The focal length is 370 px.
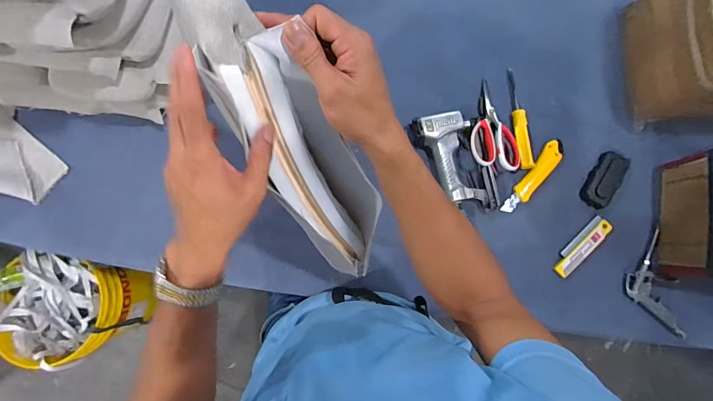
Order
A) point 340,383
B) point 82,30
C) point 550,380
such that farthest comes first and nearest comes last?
point 82,30 > point 340,383 > point 550,380

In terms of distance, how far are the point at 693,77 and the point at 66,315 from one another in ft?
5.055

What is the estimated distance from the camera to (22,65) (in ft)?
1.950

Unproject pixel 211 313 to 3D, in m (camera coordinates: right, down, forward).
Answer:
(-0.136, 0.106, 0.342)

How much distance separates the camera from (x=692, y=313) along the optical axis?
2.490ft

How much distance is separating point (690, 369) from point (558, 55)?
1162 millimetres

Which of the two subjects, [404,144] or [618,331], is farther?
[618,331]

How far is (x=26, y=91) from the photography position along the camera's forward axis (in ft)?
2.112

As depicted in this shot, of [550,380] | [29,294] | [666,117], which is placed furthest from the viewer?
[29,294]

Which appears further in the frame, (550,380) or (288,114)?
(288,114)

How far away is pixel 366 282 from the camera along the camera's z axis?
650mm

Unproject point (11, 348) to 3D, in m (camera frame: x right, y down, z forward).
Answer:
(-0.991, 0.425, 1.050)

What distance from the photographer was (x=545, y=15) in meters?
0.682

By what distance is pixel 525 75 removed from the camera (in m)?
0.717

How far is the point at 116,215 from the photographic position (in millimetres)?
716

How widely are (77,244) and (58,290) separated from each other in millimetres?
479

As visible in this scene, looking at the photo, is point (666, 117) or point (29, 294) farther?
point (29, 294)

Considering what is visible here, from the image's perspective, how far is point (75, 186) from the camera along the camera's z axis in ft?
2.319

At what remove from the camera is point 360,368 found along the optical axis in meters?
0.353

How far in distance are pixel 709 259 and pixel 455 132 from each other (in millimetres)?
436

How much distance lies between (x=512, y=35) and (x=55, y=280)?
52.56 inches

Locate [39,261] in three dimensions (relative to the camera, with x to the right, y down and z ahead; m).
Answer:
(-0.908, 0.175, 1.048)

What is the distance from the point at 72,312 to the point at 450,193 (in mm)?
1111
